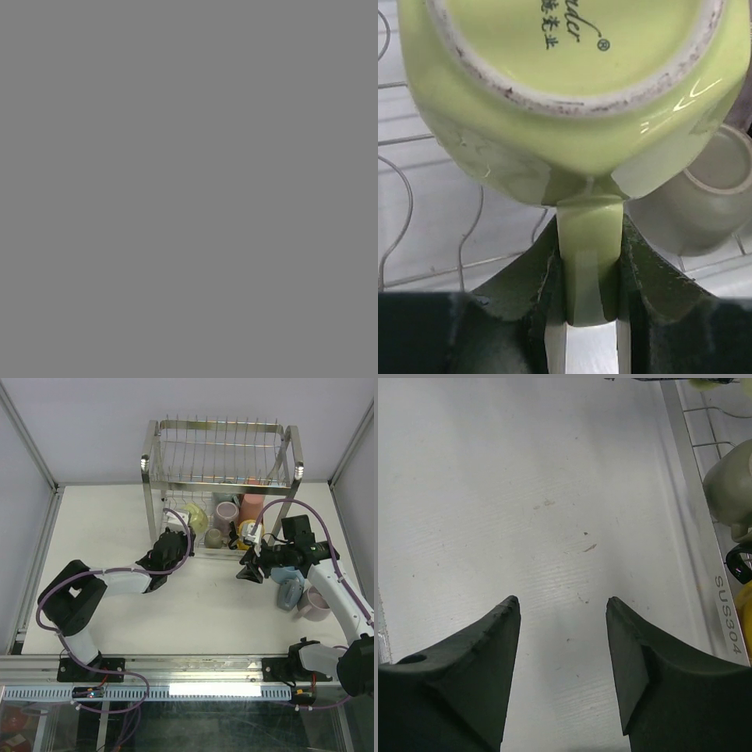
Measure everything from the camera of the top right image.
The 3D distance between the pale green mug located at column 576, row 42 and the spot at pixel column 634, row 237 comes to 5.7 centimeters.
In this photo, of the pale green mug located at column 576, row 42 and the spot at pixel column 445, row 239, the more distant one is the spot at pixel column 445, row 239.
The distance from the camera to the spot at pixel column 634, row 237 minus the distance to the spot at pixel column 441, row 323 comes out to 8.3 centimeters.
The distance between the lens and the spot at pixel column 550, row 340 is 8.2 centimeters.
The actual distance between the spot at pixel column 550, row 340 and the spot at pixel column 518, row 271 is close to 1.8 centimeters.
